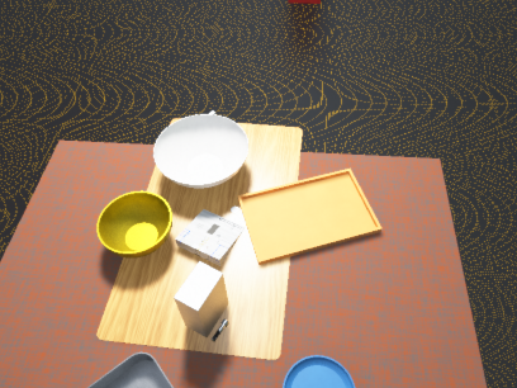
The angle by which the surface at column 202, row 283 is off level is 0 degrees.
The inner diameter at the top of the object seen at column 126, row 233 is 16.4 cm.
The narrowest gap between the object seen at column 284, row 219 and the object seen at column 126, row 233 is 17.5 cm.
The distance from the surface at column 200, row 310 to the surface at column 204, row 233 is 26.8 cm.
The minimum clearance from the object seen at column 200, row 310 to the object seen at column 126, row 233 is 13.9 cm.
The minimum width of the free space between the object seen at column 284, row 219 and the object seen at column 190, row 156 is 4.9 cm.
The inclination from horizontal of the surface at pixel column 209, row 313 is 90 degrees.
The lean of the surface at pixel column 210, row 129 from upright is 41 degrees.
